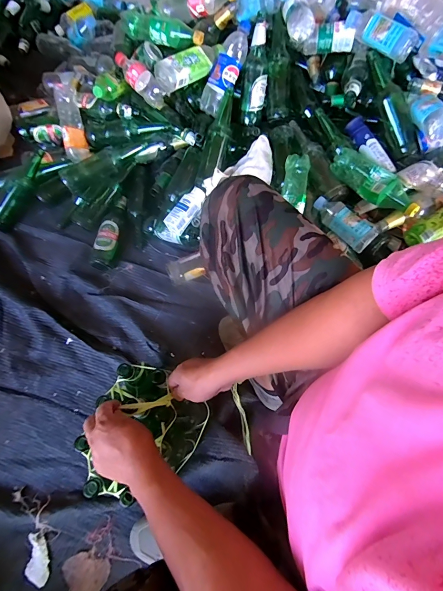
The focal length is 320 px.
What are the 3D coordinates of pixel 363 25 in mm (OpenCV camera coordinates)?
(339, -646, 773)

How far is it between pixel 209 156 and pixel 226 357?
61.6 centimetres

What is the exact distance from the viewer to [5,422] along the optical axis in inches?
31.63

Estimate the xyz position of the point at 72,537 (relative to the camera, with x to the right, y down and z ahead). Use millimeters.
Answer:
(-333, 541, 724)

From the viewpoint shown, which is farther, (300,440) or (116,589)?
(116,589)

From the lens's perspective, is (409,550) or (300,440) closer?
(409,550)

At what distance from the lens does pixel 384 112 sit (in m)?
0.82

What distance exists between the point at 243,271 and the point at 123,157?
65.8cm

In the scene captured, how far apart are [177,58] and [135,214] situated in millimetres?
408

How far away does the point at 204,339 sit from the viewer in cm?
88.0

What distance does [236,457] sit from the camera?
2.455 ft

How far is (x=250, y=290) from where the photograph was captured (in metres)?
0.47

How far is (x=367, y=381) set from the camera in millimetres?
284

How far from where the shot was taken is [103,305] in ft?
2.95

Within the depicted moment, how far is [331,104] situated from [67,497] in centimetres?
117.3

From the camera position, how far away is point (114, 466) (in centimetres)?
46.9

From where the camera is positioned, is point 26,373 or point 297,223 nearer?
point 297,223

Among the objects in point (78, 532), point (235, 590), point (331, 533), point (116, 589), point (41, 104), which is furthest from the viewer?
point (41, 104)

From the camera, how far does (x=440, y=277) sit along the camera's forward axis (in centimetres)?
27.3

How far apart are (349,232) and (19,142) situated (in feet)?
3.61

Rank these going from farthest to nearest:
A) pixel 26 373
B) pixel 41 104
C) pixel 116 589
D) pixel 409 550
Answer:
pixel 41 104, pixel 26 373, pixel 116 589, pixel 409 550

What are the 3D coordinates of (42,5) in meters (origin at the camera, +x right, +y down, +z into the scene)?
(-0.639, -1.038, 1.156)

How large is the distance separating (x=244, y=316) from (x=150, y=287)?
49.3 cm
